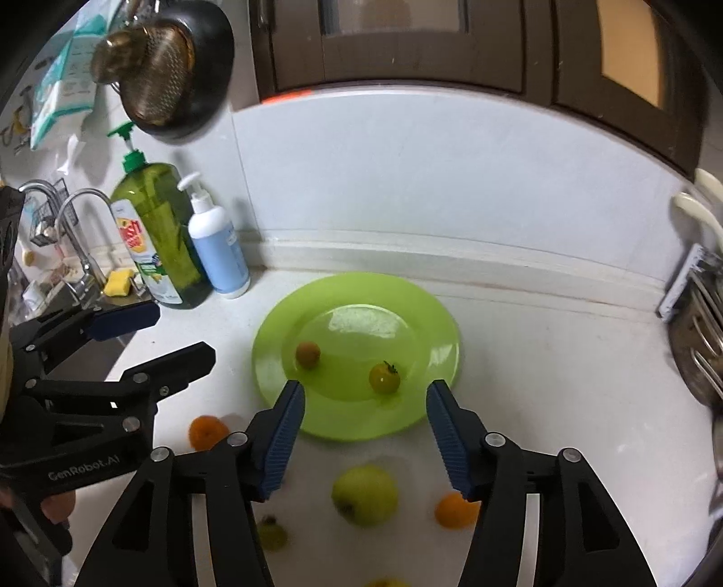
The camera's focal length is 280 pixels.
Width of the yellow tomato at [384, 378] please.
=> Approx. 2.8 cm
How far away does the yellow tomato at [384, 378] sit from the point where this was shot?
=> Approx. 24.4 cm
distance from camera to the lime-green plate at [407, 425]?
=> Approx. 22.0 cm
If I'm looking through this camera, how far away is the green apple at [365, 495]?
=> Approx. 15.8 cm
